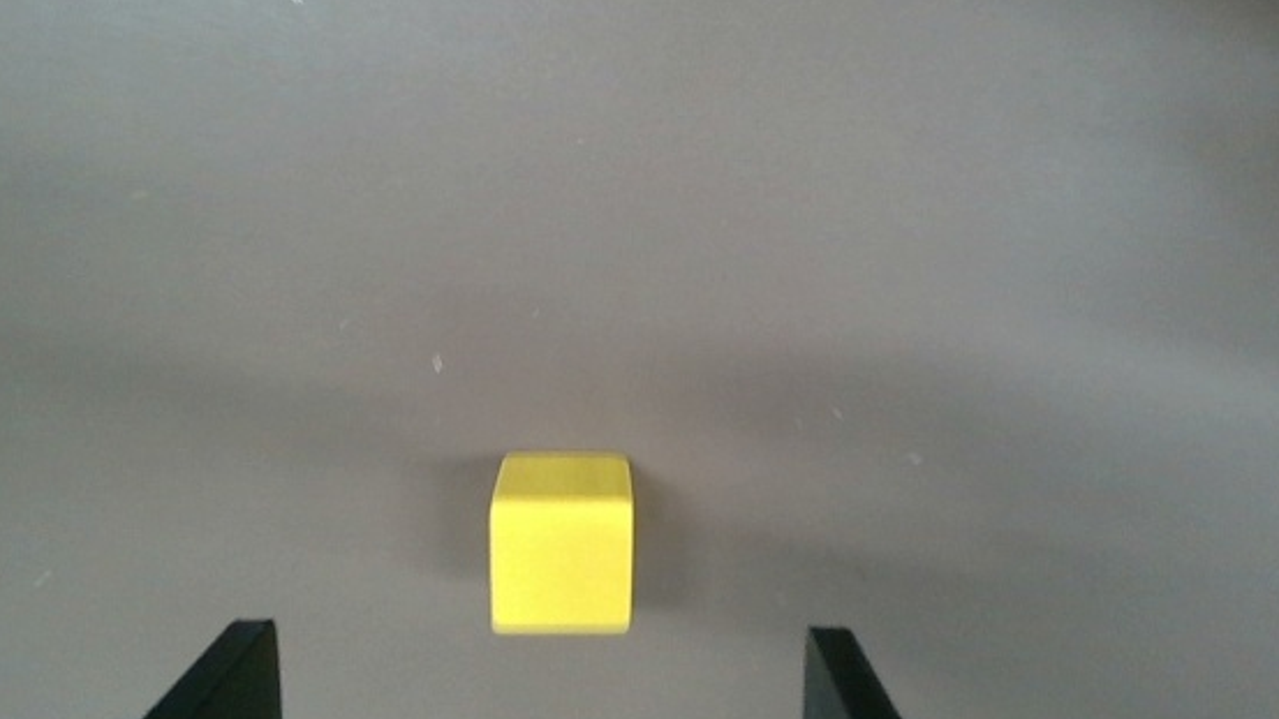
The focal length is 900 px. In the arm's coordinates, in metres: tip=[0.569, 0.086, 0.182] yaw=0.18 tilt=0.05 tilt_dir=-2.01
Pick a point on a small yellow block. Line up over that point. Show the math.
Small yellow block: pixel (560, 505)
Spot straight below the gripper: (591, 398)
Gap right in the image ≈ -0.010 m
Gap up in the image ≈ -0.026 m
Image right, in the arm's axes = (cos(yaw), sin(yaw)) = (cos(0.18), sin(0.18)) = (0.984, 0.179)
Image up, in the arm's axes = (-sin(yaw), cos(yaw)) = (-0.179, 0.984)
Move = gap right * image right + gap up * image up = -0.010 * (0.984, 0.179) + (-0.026) * (-0.179, 0.984) = (-0.005, -0.027) m
New position = tip + move = (0.569, 0.086) + (-0.005, -0.027) = (0.564, 0.059) m
Length of the move = sqrt((-0.005)^2 + (-0.027)^2) = 0.027 m
Lined up to begin with (within 0.02 m)? 0.027 >= 0.02, so no
